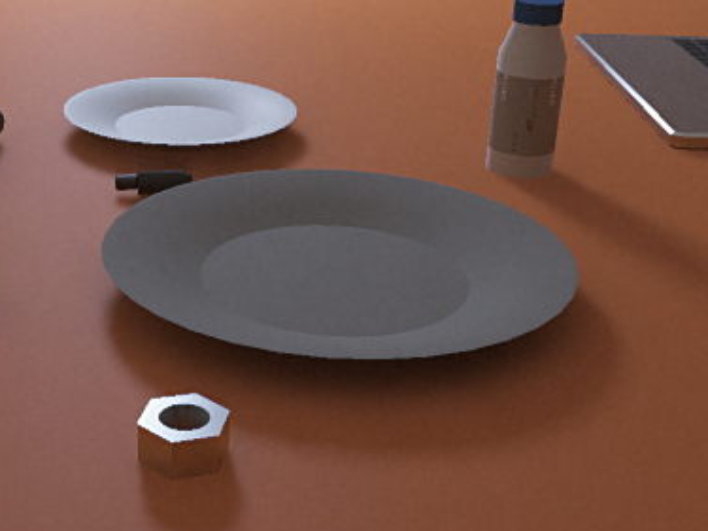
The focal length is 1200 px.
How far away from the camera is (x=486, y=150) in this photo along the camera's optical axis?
0.842 m

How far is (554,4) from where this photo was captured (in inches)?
29.73

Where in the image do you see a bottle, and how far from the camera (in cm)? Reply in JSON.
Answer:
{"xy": [527, 89], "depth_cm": 76.9}

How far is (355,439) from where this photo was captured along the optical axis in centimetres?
49.1

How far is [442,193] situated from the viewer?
2.318ft

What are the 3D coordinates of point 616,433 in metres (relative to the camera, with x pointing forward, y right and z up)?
(0.511, 0.106, -0.068)

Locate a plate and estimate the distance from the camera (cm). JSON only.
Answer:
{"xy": [180, 112], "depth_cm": 87.3}

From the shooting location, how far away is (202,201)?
2.235ft

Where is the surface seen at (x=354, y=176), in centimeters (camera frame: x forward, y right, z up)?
(72.3, 0.0, 5.3)

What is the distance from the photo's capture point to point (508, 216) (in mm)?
678

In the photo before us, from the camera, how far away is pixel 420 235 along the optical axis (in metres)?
0.679

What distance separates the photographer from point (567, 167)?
819mm
